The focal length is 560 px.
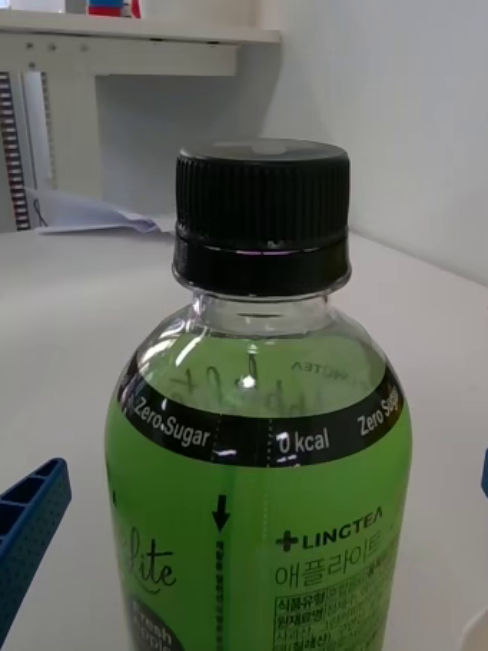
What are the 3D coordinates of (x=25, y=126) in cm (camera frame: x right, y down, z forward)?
(-91.7, -83.7, 237.3)

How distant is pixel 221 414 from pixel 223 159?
4.0cm

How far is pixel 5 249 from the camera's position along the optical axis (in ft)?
2.332

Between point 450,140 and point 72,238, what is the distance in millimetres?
492

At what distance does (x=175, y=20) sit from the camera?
2.694ft

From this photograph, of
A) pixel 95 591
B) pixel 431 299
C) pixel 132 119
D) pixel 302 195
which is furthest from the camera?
pixel 132 119

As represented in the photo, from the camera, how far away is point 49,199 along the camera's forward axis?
774mm

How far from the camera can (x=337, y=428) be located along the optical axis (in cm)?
9.2

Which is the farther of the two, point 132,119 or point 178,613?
point 132,119

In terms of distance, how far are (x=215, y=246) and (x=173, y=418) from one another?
0.029m

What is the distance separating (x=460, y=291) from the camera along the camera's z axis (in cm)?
58.8

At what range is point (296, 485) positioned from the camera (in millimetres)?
90

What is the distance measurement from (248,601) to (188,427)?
0.033 meters

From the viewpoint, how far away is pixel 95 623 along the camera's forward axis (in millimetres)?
247

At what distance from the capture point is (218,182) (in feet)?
0.276

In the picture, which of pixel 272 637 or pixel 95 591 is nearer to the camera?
pixel 272 637

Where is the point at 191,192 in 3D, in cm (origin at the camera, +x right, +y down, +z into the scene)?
(-0.8, -2.1, 8.9)

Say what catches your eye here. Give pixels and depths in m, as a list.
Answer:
- green-labelled plastic bottle (264, 521): 0.091 m
